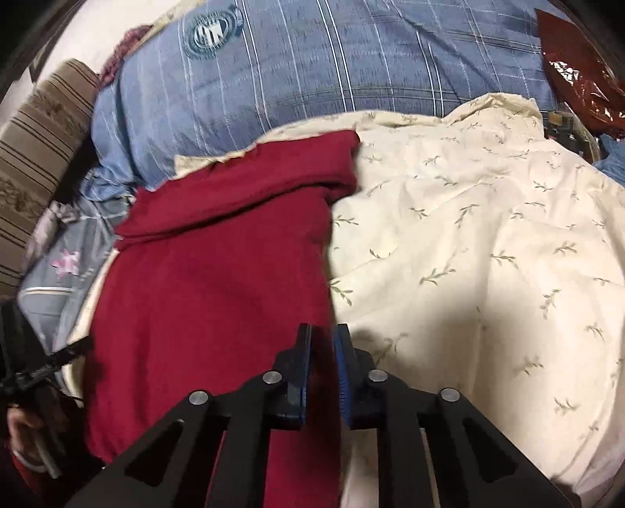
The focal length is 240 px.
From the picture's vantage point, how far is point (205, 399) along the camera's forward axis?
6.3 cm

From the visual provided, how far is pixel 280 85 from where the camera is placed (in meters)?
0.336

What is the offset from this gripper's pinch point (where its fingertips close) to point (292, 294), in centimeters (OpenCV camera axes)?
(-1.7, -1.8, 2.9)

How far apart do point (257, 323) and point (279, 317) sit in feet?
0.053

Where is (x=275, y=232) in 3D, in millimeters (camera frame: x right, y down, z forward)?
(-34, -29, 195)

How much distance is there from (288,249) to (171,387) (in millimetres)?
145

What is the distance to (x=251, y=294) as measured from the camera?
0.170m

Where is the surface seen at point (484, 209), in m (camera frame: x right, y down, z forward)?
(0.135, -0.047, 0.156)

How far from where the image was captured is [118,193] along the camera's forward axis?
0.457 metres

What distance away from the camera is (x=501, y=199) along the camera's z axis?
6.25 inches

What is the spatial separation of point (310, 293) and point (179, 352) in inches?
4.59

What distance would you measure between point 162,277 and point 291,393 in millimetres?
222

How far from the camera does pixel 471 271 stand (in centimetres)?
13.5

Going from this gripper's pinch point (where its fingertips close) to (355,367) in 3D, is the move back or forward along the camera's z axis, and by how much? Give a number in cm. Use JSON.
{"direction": "back", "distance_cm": 4.5}

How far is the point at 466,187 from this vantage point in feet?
0.607

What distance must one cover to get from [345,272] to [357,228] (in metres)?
0.041

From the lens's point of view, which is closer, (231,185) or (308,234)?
(308,234)

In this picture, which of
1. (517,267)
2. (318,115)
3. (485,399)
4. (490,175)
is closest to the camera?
(485,399)

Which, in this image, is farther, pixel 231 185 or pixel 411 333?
pixel 231 185

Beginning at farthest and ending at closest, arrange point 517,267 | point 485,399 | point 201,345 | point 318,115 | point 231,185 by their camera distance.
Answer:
point 318,115
point 231,185
point 201,345
point 517,267
point 485,399

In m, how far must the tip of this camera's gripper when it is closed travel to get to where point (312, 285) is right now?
0.037

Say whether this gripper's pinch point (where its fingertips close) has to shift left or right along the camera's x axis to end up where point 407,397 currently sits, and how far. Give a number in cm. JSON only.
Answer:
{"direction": "right", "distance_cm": 2.8}

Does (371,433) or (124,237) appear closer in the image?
(371,433)

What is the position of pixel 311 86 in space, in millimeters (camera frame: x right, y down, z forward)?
(-10, -311, 329)

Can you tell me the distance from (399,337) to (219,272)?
0.496ft

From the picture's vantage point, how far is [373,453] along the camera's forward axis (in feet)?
0.325

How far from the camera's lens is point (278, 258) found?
17.9cm
